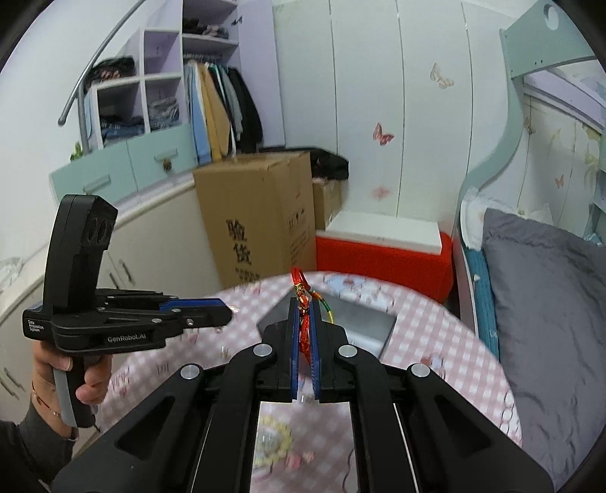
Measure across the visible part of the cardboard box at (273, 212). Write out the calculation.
Actual size ≈ 52.5 cm
Edges: (205, 227), (312, 205)
Size in pixels = √((312 − 205)² + (227 − 205)²) = 109 px
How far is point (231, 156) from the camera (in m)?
1.17
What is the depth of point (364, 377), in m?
0.06
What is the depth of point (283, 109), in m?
1.30
